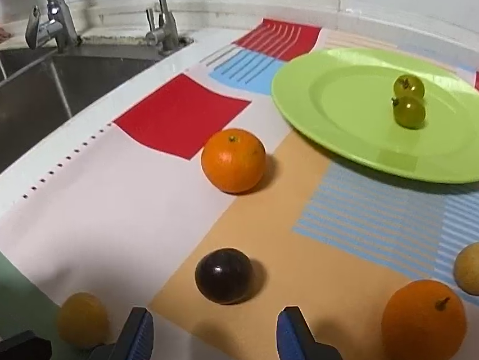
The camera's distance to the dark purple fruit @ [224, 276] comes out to 15.5 cm.
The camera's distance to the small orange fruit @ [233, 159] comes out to 19.8 cm.
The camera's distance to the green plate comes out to 27.9 cm.
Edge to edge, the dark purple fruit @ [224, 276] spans 2.7 cm.
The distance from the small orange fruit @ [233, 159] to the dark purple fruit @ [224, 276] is 7.5 cm.
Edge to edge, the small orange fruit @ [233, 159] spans 3.9 cm.
